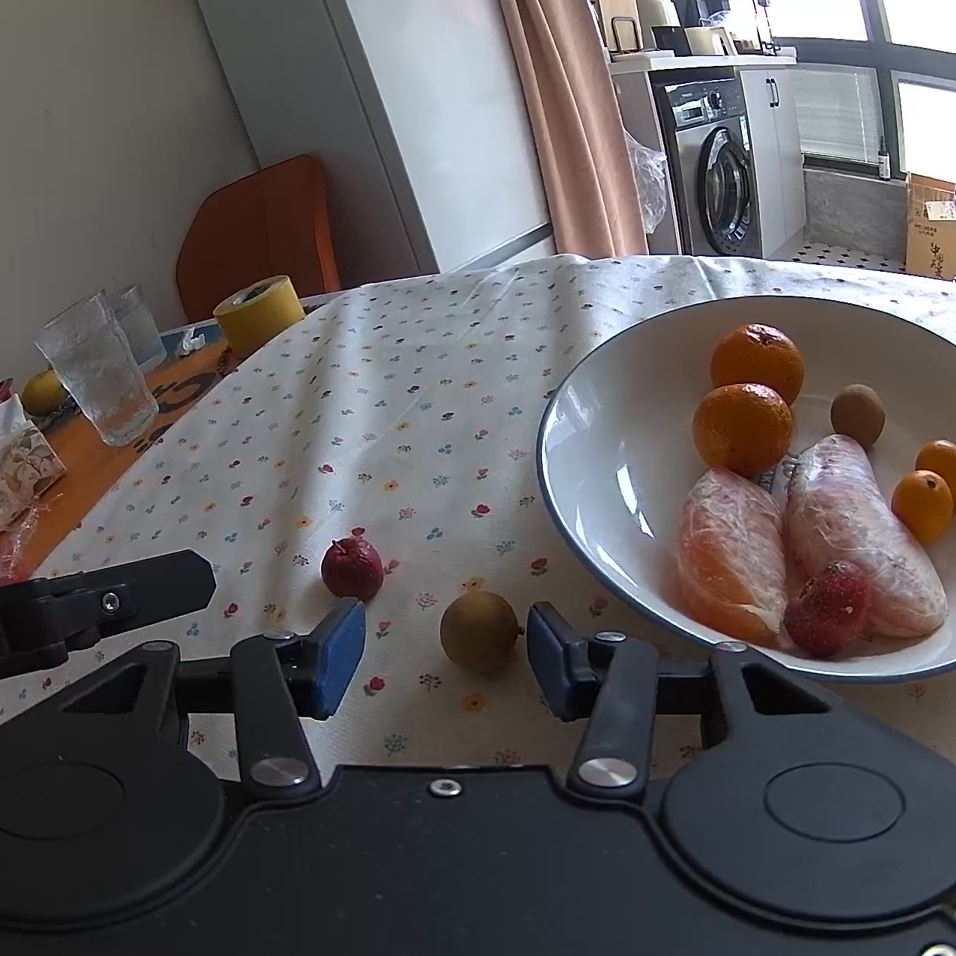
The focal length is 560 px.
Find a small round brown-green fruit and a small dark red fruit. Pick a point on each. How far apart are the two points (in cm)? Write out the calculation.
Small round brown-green fruit: at (479, 631), depth ≈ 16.3 cm
Small dark red fruit: at (352, 569), depth ≈ 20.5 cm
Gap in the image plane ≈ 4.6 cm
Depth gap = 20.5 - 16.3 = 4.2 cm
Distance = sqrt(gap in the image plane^2 + depth gap^2) = sqrt(4.6^2 + 4.2^2) = 6.2 cm
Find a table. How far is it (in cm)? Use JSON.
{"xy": [399, 403], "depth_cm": 32.2}
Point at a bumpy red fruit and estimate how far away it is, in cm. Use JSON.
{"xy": [827, 599], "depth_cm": 11.4}
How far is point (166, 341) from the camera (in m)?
0.64
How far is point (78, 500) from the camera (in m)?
0.37
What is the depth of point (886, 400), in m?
0.19
